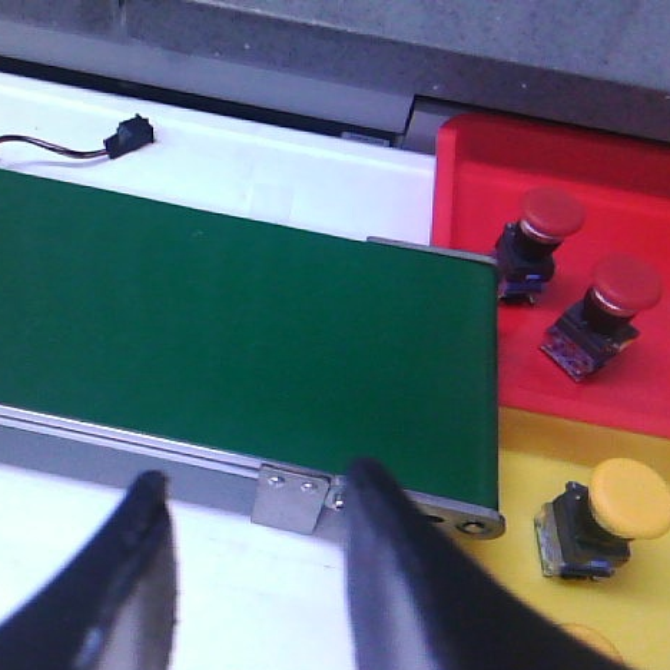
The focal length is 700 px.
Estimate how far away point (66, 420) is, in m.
0.331
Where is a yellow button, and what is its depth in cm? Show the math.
Location: (632, 500)
Edges: (632, 460), (632, 537)
Span in pixels = 537 - 460 = 77 px
Physical span ≈ 3.5 cm
Depth = focal length · physical span / span in pixels = 700 · 3.5 / 77 = 31.8 cm
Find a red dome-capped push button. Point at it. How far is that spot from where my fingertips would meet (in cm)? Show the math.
Where the fingertips would meet: pixel (268, 520), depth ≈ 11.7 cm
Red dome-capped push button: pixel (551, 214), depth ≈ 41.9 cm
Ahead = object depth - fingertip depth = 41.9 - 11.7 = 30.2 cm
Right of the fingertips ≈ 17.5 cm
Down from the fingertips ≈ -9.9 cm
Straight-line distance = √(ahead² + right² + down²) = √(30.2² + 17.5² + (-9.9)²) = 36.3 cm
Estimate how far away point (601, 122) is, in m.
0.499
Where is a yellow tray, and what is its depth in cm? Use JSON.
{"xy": [653, 609], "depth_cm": 36.7}
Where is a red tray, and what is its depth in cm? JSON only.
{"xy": [644, 193], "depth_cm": 54.3}
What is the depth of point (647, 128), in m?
0.495
